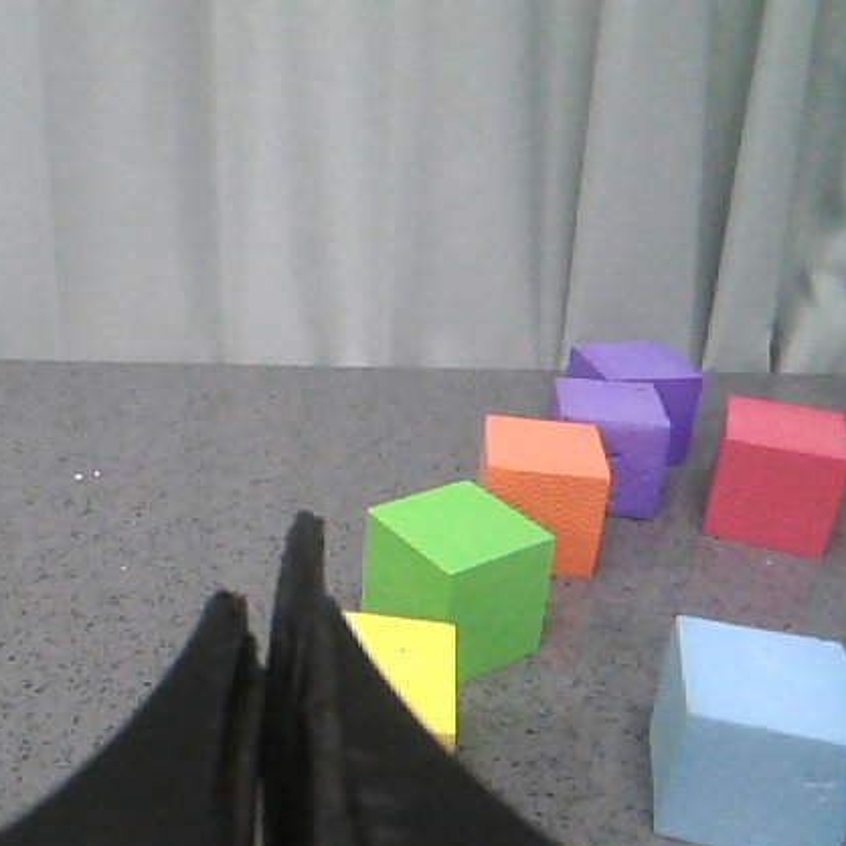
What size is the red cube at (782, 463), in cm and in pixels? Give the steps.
True size ≈ 8.2 cm
Edges: (766, 545), (795, 405)
Size in the image = √((795 - 766)² + (545 - 405)²) = 143 px
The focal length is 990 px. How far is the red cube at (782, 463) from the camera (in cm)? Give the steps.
Distance = focal length × true size / size in the image = 990 × 8.2 / 143 = 56.8 cm
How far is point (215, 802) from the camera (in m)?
0.074
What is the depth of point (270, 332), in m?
0.764
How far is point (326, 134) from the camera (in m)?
0.702
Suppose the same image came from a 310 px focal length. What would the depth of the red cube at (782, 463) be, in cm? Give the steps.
Distance = focal length × true size / size in the image = 310 × 8.2 / 143 = 17.8 cm
